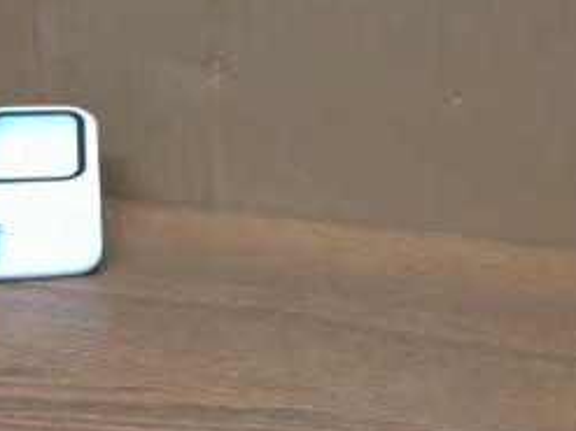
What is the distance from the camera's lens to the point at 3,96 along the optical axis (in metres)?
0.656

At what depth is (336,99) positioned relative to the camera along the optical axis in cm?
60.2

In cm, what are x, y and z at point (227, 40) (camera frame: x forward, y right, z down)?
(60.1, -4.7, -13.7)

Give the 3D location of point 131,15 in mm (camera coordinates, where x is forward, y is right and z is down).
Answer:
(608, -123, -159)

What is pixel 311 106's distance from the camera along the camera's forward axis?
60.8 centimetres

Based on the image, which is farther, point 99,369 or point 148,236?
point 148,236

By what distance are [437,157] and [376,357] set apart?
21.1 centimetres

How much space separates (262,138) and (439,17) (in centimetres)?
16.9

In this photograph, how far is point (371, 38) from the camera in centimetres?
58.0

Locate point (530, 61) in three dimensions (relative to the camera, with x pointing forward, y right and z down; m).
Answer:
(0.563, 0.181, -0.115)

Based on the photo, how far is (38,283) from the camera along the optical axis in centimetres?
52.1

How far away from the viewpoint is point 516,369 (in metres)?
0.448

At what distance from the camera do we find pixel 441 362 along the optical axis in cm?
45.2

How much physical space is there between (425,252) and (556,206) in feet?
0.373

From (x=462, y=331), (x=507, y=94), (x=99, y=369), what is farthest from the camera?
(x=507, y=94)

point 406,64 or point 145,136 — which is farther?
point 145,136

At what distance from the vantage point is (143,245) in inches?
22.95

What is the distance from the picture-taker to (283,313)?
1.633 ft

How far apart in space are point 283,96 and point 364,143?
0.247ft

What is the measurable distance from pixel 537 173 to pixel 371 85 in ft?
0.486

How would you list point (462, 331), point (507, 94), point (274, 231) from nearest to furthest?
point (462, 331) → point (507, 94) → point (274, 231)

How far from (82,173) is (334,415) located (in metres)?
0.252
